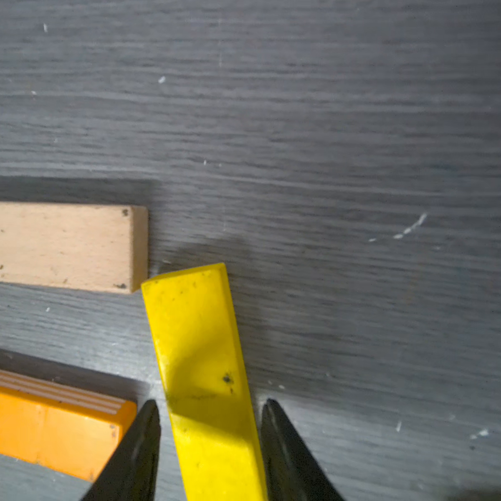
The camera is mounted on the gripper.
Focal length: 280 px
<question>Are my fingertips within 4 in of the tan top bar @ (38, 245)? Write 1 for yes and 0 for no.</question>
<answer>1</answer>
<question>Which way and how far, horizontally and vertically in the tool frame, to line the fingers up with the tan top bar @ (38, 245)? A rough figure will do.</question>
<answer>left: 7 cm and up: 4 cm</answer>
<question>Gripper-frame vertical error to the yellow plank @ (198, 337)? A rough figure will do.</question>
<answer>up: 2 cm</answer>
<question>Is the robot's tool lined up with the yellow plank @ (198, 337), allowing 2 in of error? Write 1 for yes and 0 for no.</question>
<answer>1</answer>
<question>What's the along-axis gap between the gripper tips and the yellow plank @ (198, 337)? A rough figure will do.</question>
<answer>about 1 cm</answer>
